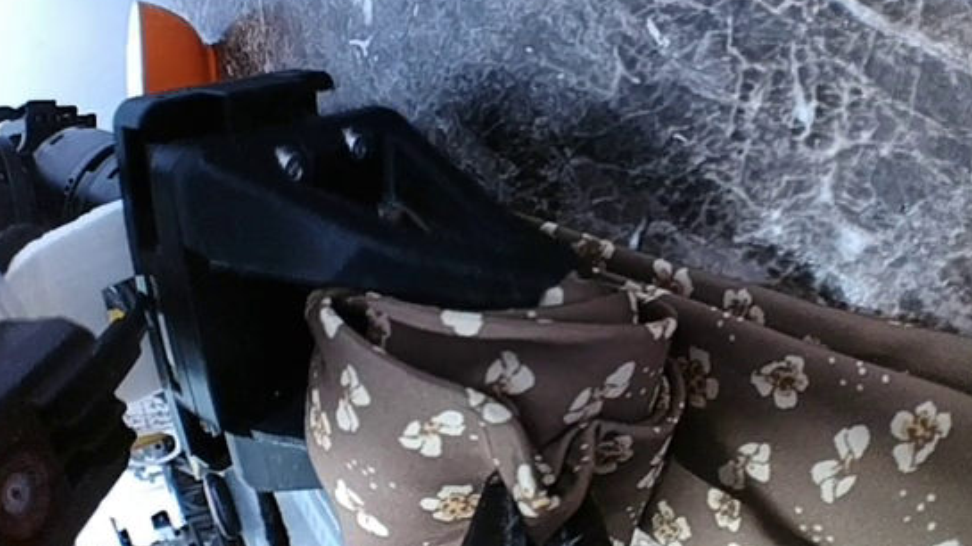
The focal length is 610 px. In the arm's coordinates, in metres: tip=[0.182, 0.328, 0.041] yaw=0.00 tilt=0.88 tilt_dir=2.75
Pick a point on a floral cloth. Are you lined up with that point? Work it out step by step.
Floral cloth: at (461, 420)
Where the gripper would land if lowered straight down: (656, 430)
Offset right in the picture ≈ -0.001 m
Offset up in the picture ≈ 0.020 m
Picture right, in the arm's axes = (cos(yaw), sin(yaw)) = (cos(0.00), sin(0.00)) = (1.000, 0.000)
Picture up, in the arm's axes = (-sin(yaw), cos(yaw)) = (0.000, 1.000)
Move = offset right × picture right + offset up × picture up = -0.001 × (1.000, 0.000) + 0.020 × (0.000, 1.000) = (-0.001, 0.020) m
Target = tip + move = (0.182, 0.328) + (-0.001, 0.020) = (0.181, 0.348) m
Length of the move = √((-0.001)² + 0.020²) = 0.02002 m
Lined up (within 0.02 m)? 0.02002 ≥ 0.02, so no
